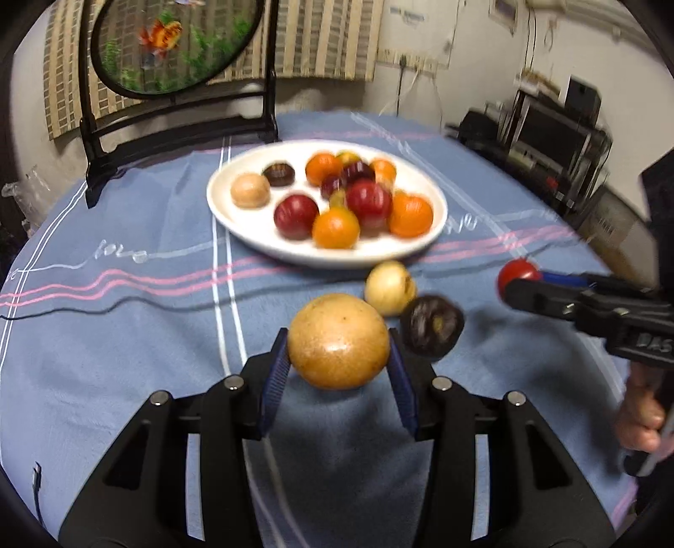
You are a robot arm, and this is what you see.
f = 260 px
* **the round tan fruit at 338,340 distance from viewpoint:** 4.0 in.
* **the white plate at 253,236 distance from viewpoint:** 7.1 in.
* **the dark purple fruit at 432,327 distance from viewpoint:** 5.8 in.
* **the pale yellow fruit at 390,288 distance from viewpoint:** 6.6 in.
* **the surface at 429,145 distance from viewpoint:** 18.1 in.
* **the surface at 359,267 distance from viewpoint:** 8.4 in.
